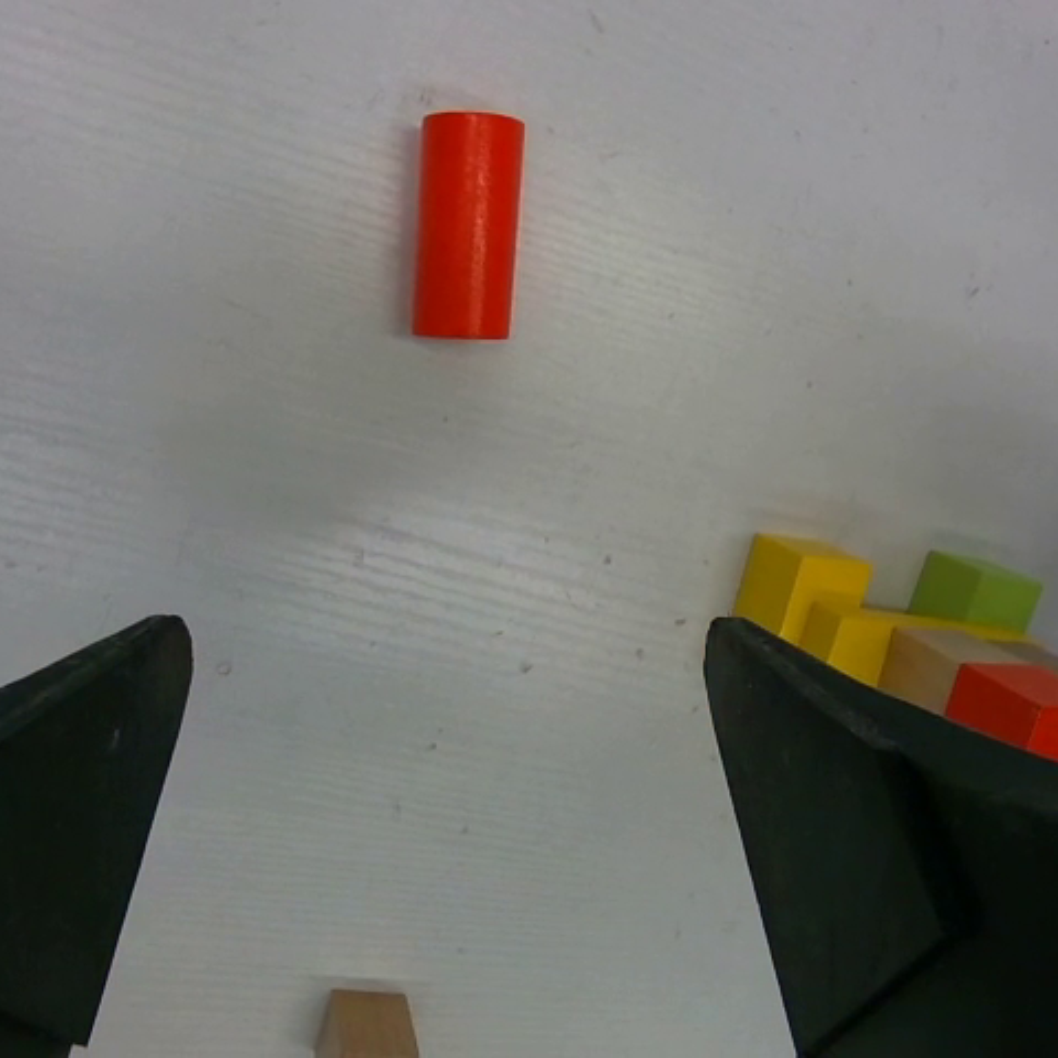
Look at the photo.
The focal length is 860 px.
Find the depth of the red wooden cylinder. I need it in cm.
roughly 19.9 centimetres
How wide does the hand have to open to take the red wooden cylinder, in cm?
roughly 2.4 centimetres
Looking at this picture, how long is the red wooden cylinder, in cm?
roughly 5.0 centimetres
